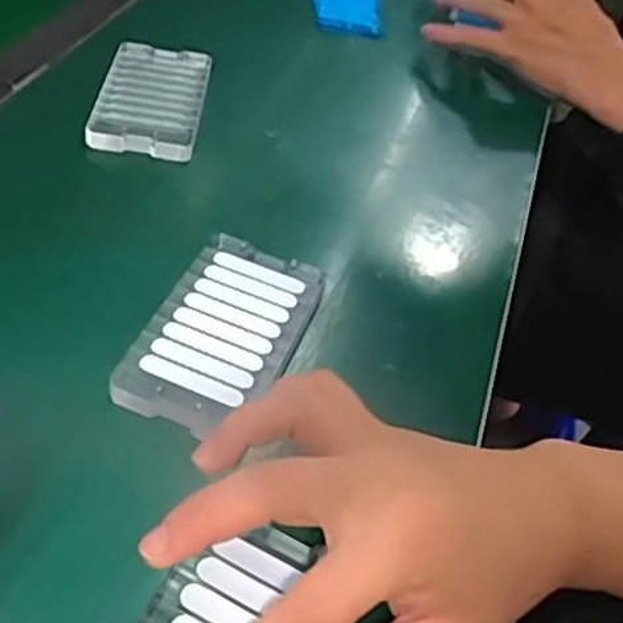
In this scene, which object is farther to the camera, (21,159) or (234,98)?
(234,98)

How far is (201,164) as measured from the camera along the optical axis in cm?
49.0

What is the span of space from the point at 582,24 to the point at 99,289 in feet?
1.31

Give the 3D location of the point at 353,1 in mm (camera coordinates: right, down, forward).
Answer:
(37, -274, 693)

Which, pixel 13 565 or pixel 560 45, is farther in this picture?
pixel 560 45

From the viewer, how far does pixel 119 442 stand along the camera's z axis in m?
0.34

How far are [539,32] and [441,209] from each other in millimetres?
177

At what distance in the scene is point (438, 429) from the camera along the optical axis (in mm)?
387

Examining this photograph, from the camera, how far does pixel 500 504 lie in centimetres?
29.1

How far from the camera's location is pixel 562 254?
673 mm

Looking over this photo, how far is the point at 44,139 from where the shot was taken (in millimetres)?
479

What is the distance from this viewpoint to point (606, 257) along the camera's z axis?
2.163ft

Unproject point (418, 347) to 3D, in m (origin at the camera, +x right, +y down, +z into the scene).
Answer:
(0.055, 0.018, 0.415)

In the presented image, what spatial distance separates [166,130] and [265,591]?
303 millimetres

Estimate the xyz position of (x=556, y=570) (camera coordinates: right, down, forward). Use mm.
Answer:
(83, 88, 282)

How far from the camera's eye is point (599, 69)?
574 mm

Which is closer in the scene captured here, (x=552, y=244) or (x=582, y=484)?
(x=582, y=484)

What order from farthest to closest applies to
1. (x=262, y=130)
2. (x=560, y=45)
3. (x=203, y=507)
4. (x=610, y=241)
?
(x=610, y=241), (x=560, y=45), (x=262, y=130), (x=203, y=507)

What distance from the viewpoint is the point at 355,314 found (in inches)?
16.42

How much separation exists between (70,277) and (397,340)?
176mm

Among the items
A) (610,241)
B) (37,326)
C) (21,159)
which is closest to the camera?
(37,326)

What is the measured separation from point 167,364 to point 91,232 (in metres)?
0.12

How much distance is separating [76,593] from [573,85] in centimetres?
48.1
